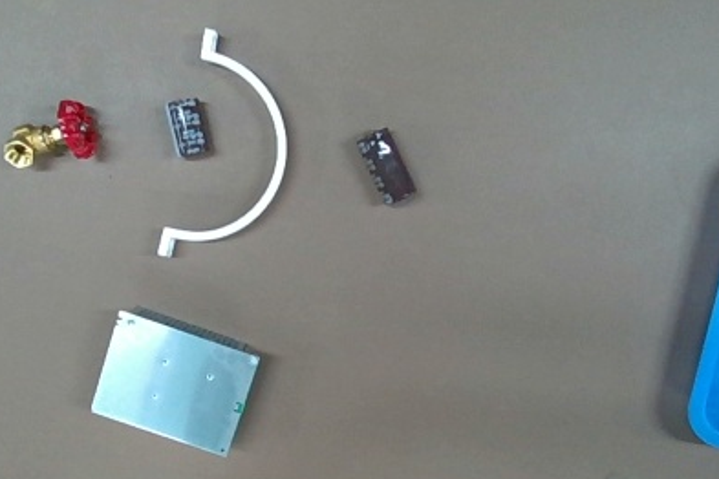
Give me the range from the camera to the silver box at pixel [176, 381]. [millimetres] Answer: Approx. 631 mm.
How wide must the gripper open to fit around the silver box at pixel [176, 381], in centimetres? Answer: Approx. 13.0 cm.
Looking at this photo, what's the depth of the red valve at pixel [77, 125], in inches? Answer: Approx. 23.4 in.
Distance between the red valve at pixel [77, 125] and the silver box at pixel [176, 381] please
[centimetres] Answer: Approx. 23.6 cm.
